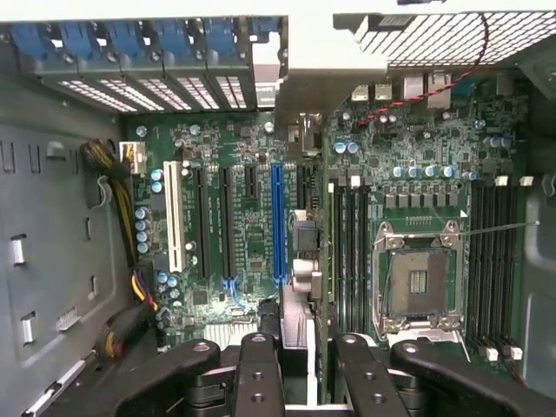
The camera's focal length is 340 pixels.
Measure how far the motherboard located at (243, 251) and the cpu socket located at (418, 282) are from each other. I need it in centimeters. Number only. 14.9
For this image, determine the depth of the cpu socket located at (418, 282). I need it in centimeters. Number only. 28.7
Which lies at the greater depth: the surface at (353, 369) or the surface at (145, 181)? surface at (145, 181)
